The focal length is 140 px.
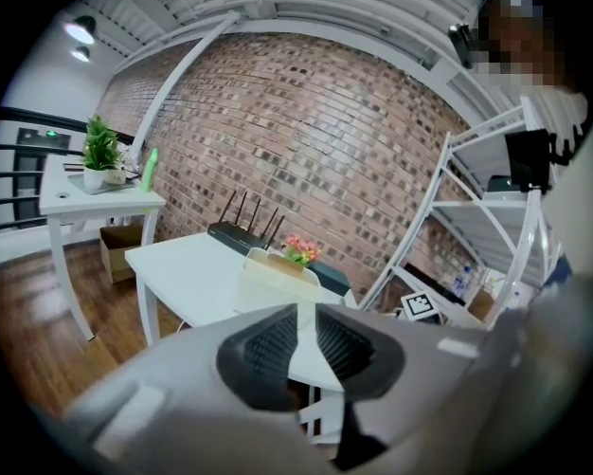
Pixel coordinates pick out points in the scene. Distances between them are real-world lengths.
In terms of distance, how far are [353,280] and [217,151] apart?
1148 millimetres

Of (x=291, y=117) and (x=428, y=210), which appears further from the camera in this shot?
(x=291, y=117)

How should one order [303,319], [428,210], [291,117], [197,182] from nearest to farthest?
[303,319] → [428,210] → [291,117] → [197,182]

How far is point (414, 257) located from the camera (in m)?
0.722

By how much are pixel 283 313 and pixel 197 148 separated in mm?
1130

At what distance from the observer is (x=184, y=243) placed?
0.425m

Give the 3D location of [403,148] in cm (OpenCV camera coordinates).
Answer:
(61.6, -51.5, 62.9)

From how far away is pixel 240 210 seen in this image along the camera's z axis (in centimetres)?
71.8

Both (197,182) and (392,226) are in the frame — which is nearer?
(392,226)

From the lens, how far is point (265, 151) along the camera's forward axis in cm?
72.2

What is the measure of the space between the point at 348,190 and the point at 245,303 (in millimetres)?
699

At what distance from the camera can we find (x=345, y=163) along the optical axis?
692 mm

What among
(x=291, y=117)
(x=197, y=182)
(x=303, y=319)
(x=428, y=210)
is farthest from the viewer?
(x=197, y=182)

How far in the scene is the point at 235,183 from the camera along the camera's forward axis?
0.770m

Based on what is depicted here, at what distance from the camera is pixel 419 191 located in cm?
65.9

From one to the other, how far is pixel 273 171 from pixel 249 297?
26.27 inches

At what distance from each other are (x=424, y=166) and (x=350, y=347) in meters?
1.045

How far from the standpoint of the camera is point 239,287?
0.936ft

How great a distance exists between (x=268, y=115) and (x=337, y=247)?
34.52 inches

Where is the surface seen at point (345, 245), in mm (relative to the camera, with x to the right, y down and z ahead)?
(270, 42, 767)

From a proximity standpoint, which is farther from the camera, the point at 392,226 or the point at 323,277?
the point at 392,226

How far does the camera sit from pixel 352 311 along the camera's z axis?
0.092 m

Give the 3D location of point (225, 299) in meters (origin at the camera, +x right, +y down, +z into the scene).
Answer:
(-0.182, 0.159, 0.332)
